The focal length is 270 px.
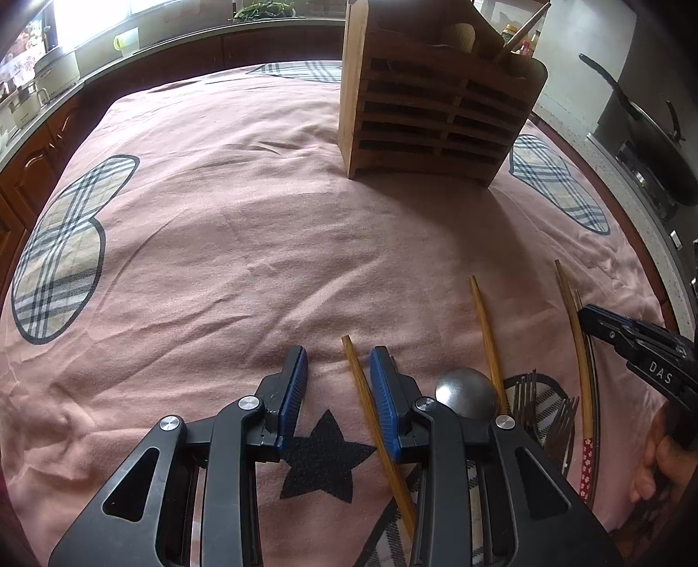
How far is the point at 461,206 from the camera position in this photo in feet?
0.618

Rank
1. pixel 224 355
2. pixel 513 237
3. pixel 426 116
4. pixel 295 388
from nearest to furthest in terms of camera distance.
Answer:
pixel 295 388, pixel 224 355, pixel 426 116, pixel 513 237

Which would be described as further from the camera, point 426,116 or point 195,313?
point 426,116

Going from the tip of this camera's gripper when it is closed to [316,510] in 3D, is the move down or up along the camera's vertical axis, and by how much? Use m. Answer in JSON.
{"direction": "down", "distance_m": 0.063}

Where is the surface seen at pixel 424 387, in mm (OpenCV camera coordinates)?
(43, 49, 120)

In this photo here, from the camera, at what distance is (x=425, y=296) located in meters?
0.145

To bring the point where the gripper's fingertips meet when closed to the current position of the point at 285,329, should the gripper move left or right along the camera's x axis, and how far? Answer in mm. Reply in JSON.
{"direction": "left", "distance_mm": 24}

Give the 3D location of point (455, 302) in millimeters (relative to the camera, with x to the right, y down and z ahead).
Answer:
(69, 10, 145)

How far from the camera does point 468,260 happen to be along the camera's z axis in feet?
0.529

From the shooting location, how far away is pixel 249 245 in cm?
15.0

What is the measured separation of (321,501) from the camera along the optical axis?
3.50 inches

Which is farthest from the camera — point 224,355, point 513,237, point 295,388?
point 513,237

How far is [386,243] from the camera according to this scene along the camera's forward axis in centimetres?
16.1

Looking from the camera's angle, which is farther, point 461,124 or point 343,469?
point 461,124

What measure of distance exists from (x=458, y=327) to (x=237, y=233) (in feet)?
0.459

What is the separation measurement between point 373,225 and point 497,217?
0.113m

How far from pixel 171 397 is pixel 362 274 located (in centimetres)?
11.9

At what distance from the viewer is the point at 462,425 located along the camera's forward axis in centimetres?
7.2

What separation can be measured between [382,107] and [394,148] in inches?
1.42

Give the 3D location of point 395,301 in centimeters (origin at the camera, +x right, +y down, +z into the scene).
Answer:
(3.1, 0.8, 14.1)

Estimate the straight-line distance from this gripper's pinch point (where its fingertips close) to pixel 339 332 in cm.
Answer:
1.3

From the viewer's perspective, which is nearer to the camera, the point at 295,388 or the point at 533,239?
the point at 295,388

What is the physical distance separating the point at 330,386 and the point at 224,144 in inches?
8.53

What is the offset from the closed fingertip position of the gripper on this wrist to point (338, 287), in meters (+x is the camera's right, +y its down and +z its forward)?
(0.001, -0.034, 0.012)

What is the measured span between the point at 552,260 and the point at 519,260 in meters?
0.046

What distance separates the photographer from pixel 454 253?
16.3 cm

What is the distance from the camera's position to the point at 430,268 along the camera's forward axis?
0.508 feet
